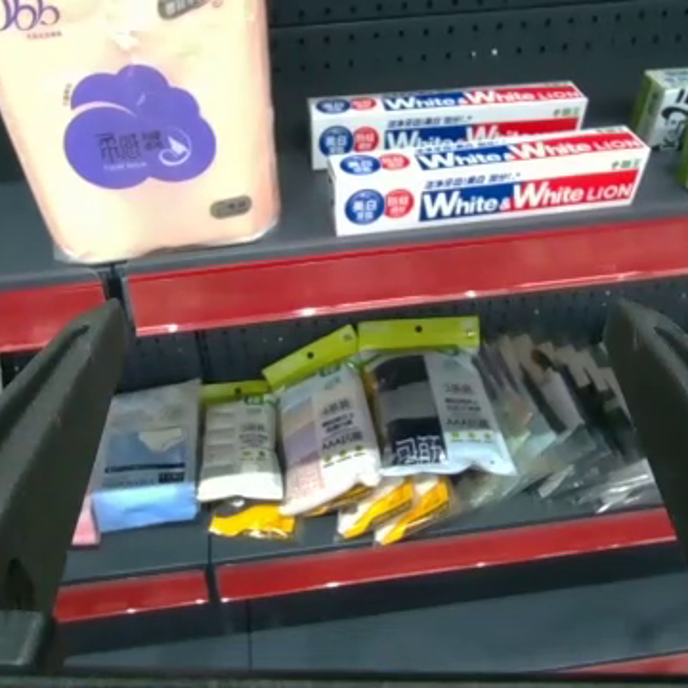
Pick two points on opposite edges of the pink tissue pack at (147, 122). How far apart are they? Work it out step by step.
Actual size ≈ 15.1 cm
Opposite edges: (10, 132), (273, 114)
Apparent size = √((273 - 10)² + (132 - 114)²) = 264 px
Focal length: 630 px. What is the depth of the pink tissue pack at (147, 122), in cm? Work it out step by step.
Distance from the camera = focal length × actual size / apparent size = 630 × 15.1 / 264 = 36.0 cm
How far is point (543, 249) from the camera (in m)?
0.426
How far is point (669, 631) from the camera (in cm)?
98.9
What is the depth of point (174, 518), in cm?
73.0
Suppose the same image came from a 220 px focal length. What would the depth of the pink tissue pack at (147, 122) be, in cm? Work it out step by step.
Distance from the camera = focal length × actual size / apparent size = 220 × 15.1 / 264 = 12.6 cm
